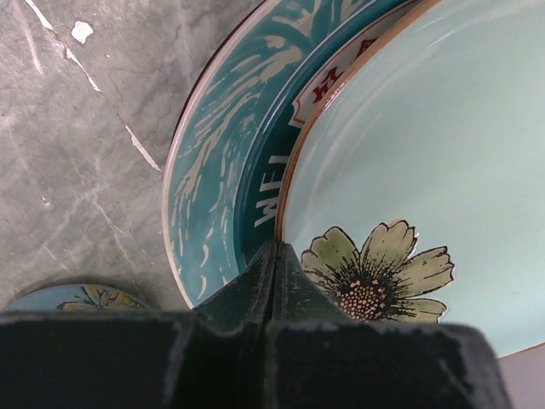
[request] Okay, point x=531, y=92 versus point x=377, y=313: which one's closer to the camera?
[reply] point x=531, y=92
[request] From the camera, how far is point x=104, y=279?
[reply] 19.5cm
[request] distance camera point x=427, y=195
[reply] 16.2cm
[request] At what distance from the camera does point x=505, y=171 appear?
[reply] 15.8cm
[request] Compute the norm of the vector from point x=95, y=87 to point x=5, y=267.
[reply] 10.0cm
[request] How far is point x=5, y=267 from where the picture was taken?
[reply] 18.0cm
